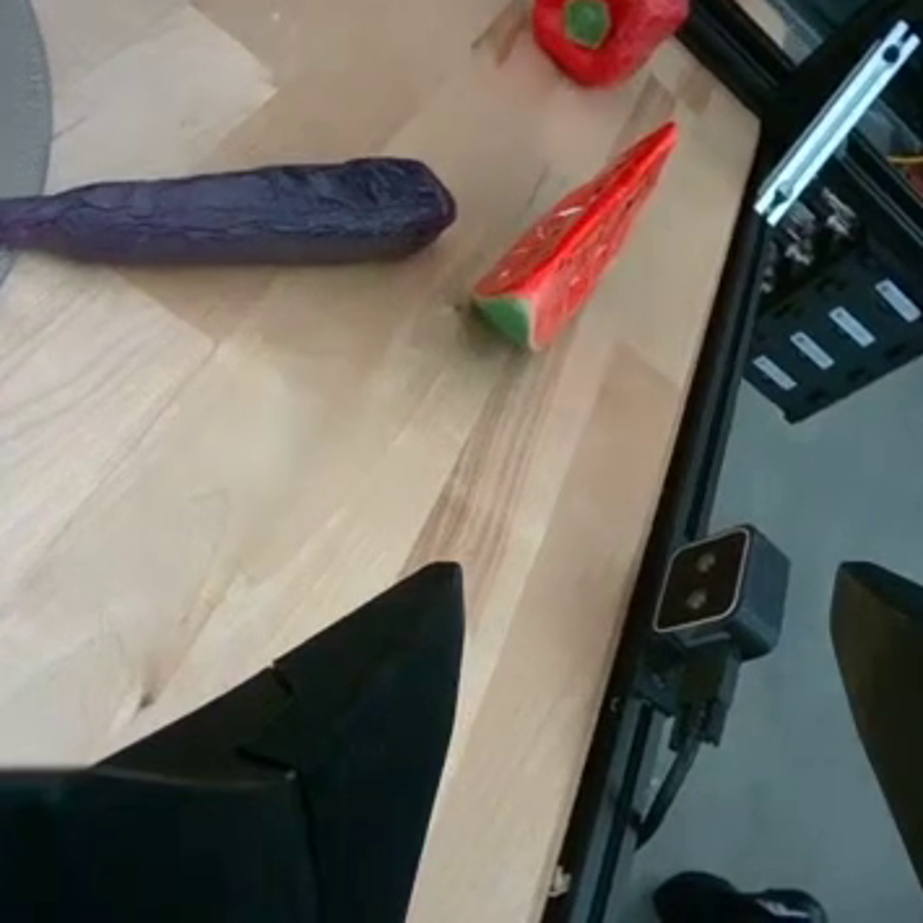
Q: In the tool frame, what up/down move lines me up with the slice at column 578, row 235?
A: Up by 2.6 centimeters
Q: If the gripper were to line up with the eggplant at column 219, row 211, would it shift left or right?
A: Left
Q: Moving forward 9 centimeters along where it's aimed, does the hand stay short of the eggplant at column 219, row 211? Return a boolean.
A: True
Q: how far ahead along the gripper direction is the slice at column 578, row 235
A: 25.8 centimeters
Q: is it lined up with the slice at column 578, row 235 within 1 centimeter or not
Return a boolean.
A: False
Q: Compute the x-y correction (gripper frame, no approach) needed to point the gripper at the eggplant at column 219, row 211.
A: Left by 12.5 centimeters and up by 3.9 centimeters
